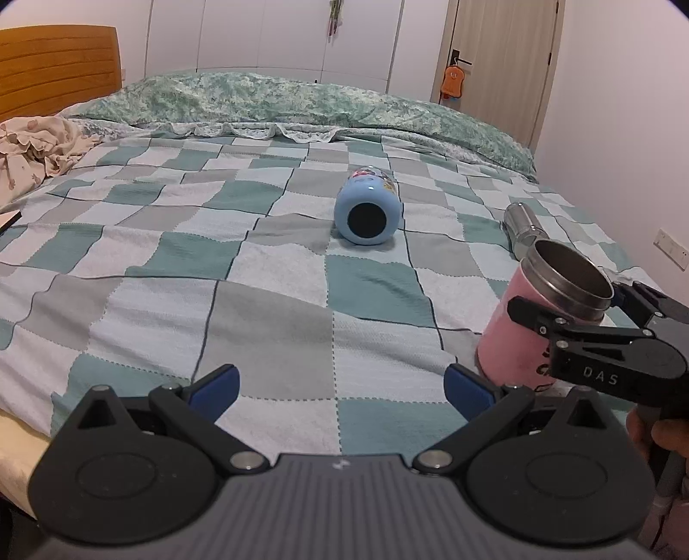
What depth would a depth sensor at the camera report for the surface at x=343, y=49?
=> About 1.673 m.
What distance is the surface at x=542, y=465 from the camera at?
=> About 0.050 m.
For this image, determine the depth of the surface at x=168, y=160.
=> About 0.596 m.
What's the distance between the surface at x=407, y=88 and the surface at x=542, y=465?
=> About 2.293 m.
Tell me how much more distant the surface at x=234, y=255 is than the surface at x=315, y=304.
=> About 0.060 m.
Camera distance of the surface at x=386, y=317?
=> About 0.290 m.
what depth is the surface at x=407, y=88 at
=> About 1.843 m.
